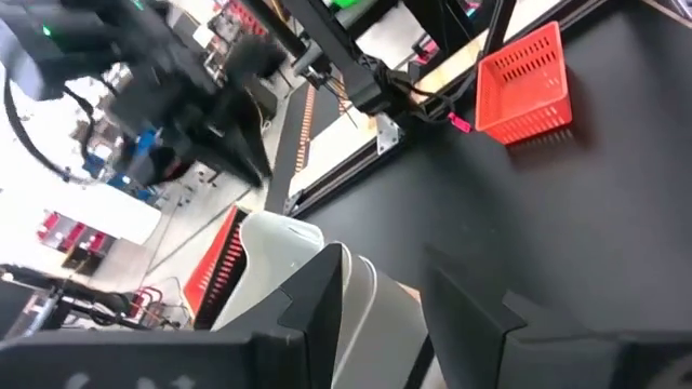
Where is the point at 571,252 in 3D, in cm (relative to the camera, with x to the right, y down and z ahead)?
(22.7, 5.6, 35.6)

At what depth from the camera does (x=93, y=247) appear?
4853 mm

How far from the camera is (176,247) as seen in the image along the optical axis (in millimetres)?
4330

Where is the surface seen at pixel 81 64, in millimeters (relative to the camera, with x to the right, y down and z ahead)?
(-211, -105, 273)

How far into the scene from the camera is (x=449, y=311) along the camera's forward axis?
8.0cm

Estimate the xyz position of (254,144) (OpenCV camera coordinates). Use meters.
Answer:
(-0.086, -0.049, 0.318)

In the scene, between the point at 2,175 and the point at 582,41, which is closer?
the point at 582,41

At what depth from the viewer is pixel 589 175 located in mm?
382

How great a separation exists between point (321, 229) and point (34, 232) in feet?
17.866

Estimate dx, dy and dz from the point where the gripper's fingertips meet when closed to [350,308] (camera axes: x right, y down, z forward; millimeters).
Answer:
(-9, 42, 85)

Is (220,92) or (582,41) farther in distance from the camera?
(582,41)

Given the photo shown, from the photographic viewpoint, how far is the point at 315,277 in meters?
0.080

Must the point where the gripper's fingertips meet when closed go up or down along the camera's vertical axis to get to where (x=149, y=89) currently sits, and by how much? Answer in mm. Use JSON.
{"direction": "up", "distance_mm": 107}

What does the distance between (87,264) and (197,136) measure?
18.966ft

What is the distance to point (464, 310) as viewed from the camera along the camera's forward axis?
0.072 metres

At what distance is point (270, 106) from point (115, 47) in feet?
13.666

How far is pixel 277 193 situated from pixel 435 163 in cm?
262.9

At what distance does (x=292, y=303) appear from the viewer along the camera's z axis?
68 millimetres

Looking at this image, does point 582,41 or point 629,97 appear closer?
point 629,97

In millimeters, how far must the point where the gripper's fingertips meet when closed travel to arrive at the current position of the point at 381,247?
457

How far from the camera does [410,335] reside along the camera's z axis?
222 mm

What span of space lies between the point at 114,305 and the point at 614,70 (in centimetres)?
366.1

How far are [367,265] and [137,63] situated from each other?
0.788 feet

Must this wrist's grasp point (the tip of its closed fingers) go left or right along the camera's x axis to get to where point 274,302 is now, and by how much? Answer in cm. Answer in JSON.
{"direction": "left", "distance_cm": 2.5}

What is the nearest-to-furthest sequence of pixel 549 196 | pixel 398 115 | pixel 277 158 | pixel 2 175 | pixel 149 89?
1. pixel 149 89
2. pixel 549 196
3. pixel 398 115
4. pixel 277 158
5. pixel 2 175

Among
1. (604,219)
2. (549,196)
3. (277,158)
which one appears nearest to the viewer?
(604,219)

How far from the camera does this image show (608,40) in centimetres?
45.9
